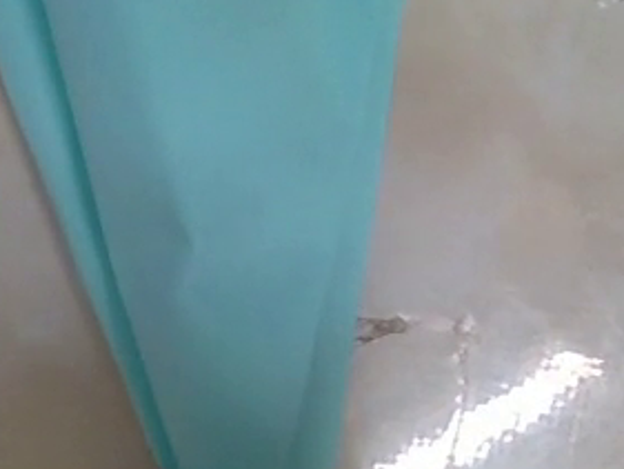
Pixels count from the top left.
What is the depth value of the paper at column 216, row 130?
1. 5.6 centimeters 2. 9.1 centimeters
2. 9.1 centimeters
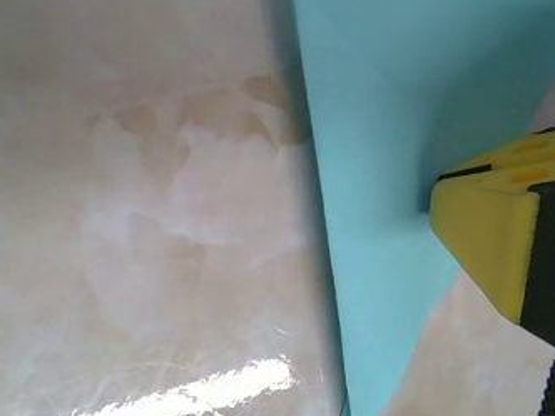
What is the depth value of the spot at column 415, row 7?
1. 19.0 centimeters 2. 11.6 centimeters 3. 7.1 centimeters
1. 19.0 centimeters
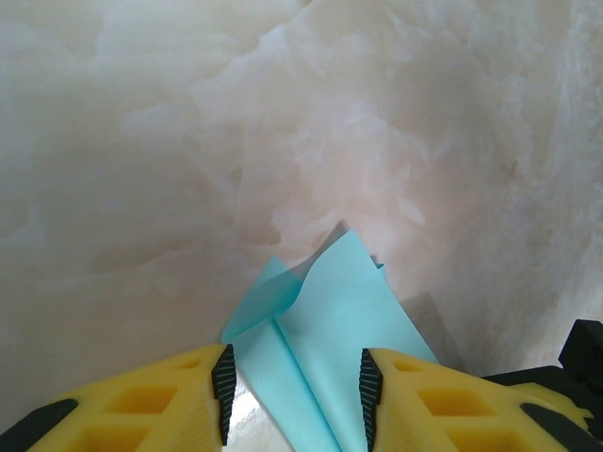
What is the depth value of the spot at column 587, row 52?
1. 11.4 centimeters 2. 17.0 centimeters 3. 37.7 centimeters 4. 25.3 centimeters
4. 25.3 centimeters
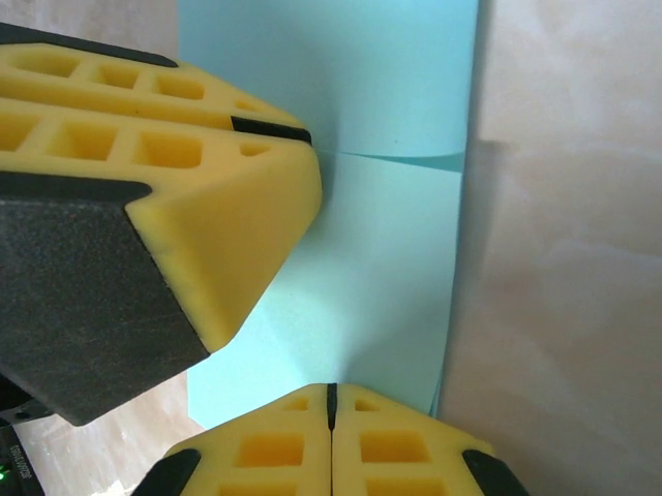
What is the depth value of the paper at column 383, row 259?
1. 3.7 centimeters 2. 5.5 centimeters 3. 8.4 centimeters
3. 8.4 centimeters
